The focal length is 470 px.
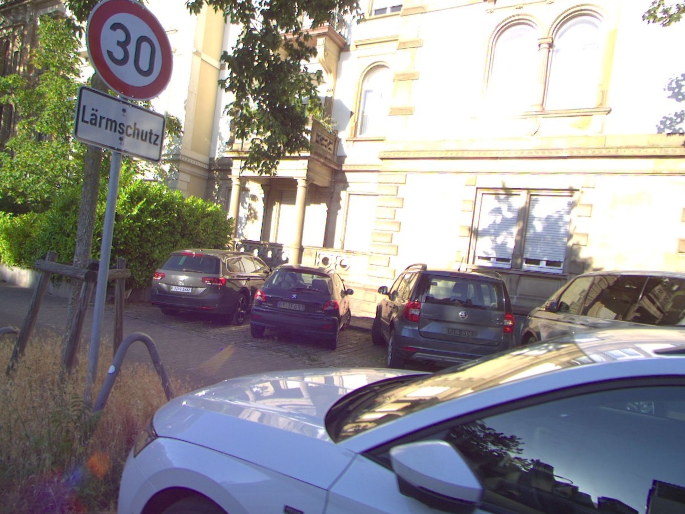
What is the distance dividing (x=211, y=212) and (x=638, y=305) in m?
9.84

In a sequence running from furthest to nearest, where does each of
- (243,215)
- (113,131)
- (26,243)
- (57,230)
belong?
(243,215) → (26,243) → (57,230) → (113,131)

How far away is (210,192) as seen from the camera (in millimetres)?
18379

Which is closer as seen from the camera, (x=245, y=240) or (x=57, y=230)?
(x=57, y=230)

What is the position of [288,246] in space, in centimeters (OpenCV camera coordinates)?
(-171, -32, 1461)

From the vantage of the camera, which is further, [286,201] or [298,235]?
[286,201]

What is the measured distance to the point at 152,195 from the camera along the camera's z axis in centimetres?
1072

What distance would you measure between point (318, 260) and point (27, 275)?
7735mm

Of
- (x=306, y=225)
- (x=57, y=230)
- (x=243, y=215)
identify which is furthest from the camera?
(x=243, y=215)

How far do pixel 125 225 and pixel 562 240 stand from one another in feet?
32.8

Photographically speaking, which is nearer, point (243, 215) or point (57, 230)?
point (57, 230)

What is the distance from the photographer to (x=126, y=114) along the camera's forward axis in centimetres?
296

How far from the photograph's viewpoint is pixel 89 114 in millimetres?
2767

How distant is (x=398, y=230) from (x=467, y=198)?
193 cm

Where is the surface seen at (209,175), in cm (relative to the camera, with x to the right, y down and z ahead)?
(-527, -312, 1844)

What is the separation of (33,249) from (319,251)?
7510mm

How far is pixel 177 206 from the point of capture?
11556mm

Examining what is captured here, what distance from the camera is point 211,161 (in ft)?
60.3

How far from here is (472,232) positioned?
12258 millimetres

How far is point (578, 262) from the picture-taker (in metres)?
11.1

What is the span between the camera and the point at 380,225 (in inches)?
521

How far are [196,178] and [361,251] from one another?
23.8 ft

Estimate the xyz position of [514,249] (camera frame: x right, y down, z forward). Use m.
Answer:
(4.18, -0.16, 11.89)
